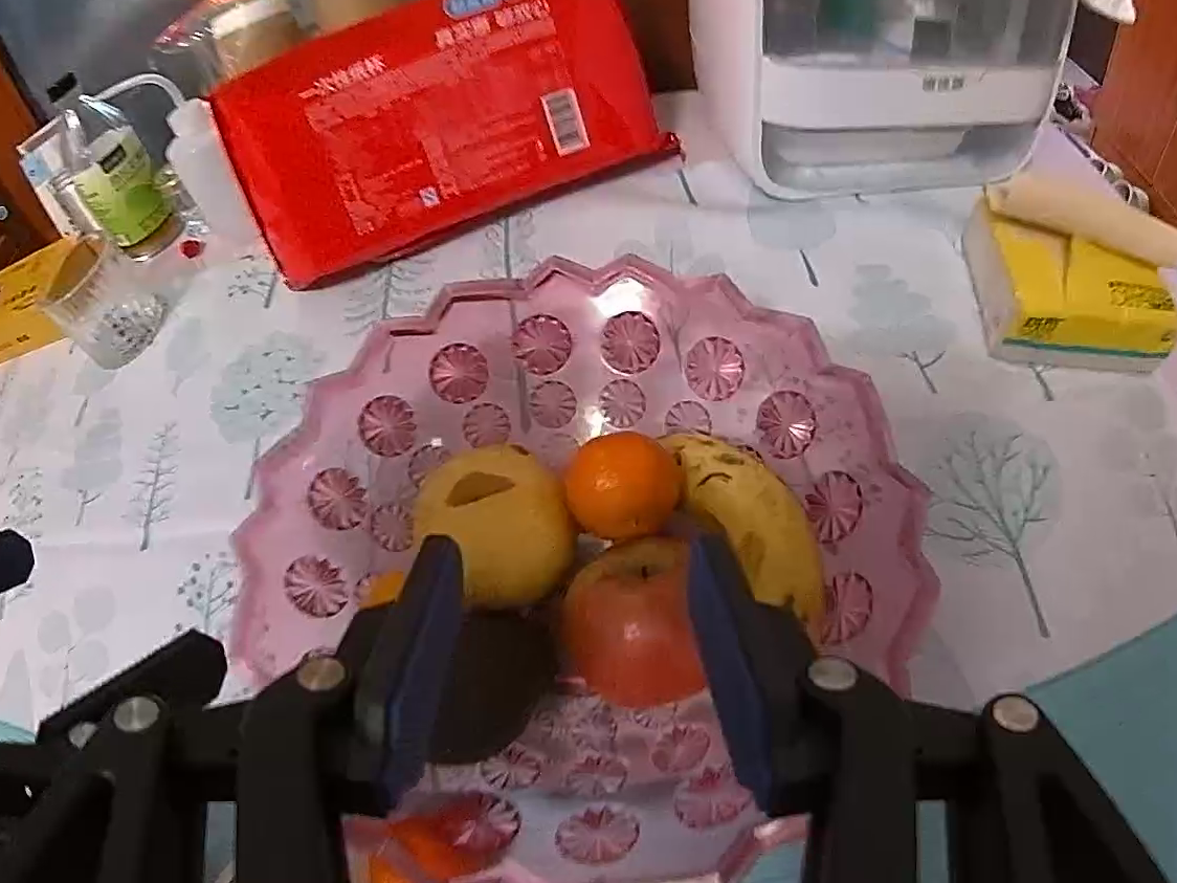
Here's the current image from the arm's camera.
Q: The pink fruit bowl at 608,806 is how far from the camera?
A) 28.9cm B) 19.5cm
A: B
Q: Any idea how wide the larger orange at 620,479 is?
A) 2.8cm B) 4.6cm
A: B
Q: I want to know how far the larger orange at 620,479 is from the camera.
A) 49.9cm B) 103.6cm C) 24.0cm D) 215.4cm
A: C
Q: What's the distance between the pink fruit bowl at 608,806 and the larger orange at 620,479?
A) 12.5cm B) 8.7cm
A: A
